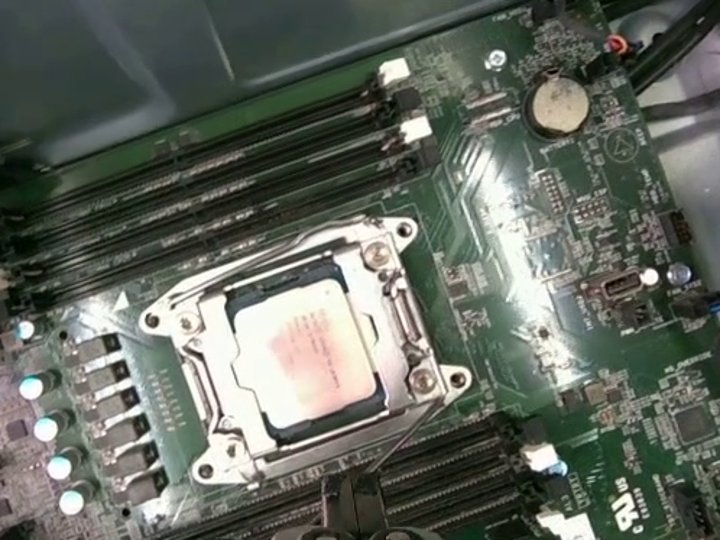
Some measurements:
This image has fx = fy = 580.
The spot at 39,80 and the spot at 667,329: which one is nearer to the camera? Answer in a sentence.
It looks like the spot at 39,80 is nearer.
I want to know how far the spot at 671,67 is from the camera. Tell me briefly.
Maybe 226 millimetres.
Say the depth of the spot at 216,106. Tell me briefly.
201 millimetres from the camera.
